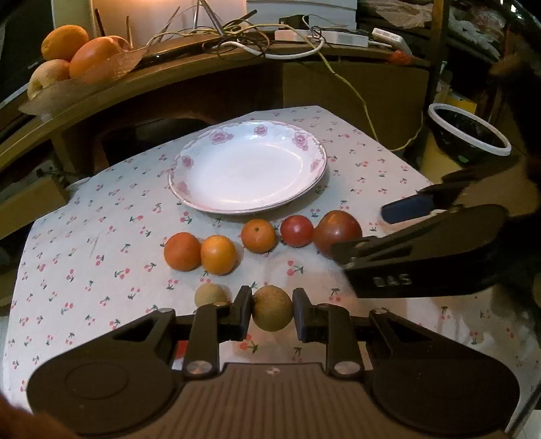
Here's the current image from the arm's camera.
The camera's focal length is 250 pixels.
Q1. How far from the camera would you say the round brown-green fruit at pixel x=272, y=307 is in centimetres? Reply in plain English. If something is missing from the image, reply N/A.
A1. Somewhere near 14.1 cm.

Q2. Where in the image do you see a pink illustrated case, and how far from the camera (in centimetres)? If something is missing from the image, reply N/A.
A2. N/A

